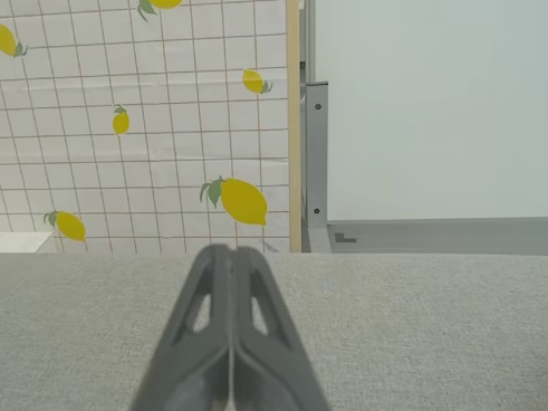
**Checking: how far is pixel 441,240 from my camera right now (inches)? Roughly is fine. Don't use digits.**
Forty-six inches

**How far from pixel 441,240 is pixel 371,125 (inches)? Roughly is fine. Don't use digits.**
Twelve inches

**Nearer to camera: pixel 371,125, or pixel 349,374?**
Pixel 349,374

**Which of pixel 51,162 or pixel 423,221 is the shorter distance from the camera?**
Pixel 51,162

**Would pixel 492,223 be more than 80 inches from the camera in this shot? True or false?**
False

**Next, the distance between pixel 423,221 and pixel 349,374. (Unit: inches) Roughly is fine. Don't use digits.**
Thirty-four inches

